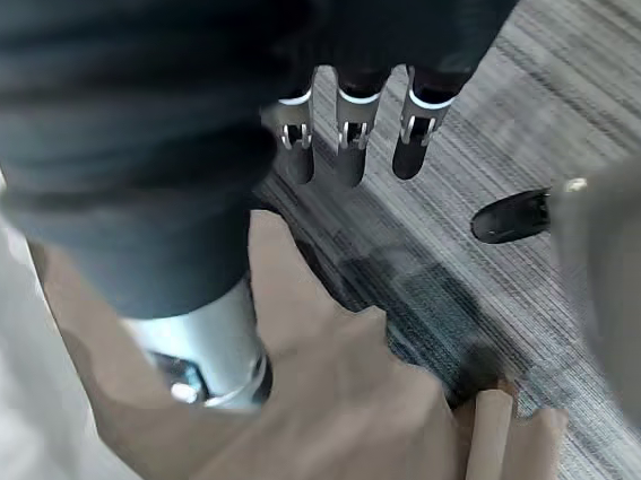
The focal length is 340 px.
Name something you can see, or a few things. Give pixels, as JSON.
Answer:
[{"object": "tan bed skirt", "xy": [344, 428]}]

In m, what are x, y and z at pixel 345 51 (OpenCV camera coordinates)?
(0.005, -0.038, 0.072)

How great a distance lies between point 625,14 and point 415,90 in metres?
0.814

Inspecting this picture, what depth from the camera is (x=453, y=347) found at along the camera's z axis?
610 millimetres

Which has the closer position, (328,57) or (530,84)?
(328,57)

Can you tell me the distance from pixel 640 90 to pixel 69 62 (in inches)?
33.23

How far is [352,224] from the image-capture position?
703mm

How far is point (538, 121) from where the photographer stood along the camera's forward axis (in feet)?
2.069

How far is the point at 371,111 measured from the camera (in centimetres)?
15.7

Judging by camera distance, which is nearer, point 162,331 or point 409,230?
point 162,331

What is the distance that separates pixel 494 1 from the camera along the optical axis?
0.210ft

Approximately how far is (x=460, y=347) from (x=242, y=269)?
630 mm

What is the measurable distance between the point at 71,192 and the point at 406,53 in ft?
0.220

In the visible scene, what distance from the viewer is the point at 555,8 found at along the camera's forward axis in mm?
665

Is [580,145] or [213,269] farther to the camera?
[580,145]

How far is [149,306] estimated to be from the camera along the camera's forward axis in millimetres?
61

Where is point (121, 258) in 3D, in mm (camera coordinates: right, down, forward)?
(-31, 3, 54)

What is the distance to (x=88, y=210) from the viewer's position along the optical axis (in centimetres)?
4.9
